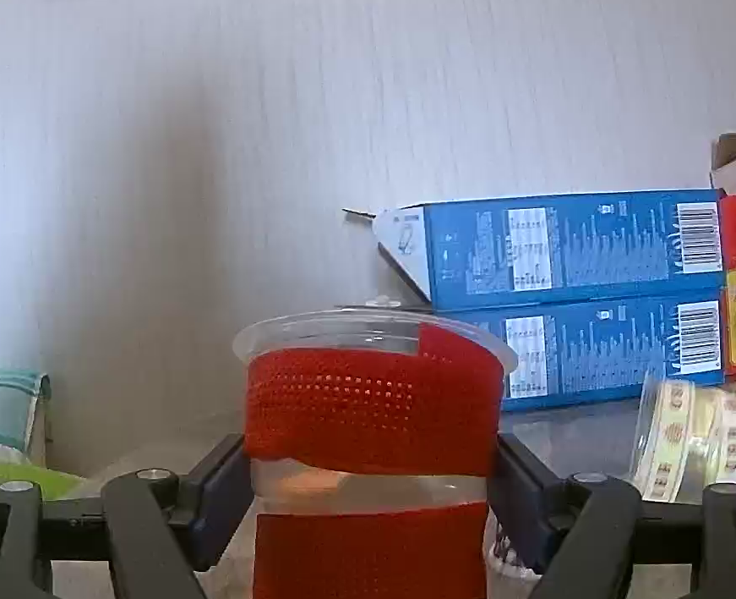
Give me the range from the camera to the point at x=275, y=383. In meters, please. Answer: Approximately 0.123 m.
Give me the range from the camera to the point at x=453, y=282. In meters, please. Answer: Approximately 0.579 m.
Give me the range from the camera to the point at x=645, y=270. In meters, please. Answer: Approximately 0.569 m.
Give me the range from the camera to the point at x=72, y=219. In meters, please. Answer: Approximately 0.856 m.
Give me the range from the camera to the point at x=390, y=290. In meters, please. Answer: Approximately 0.840 m.
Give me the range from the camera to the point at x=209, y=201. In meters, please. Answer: Approximately 0.848 m.
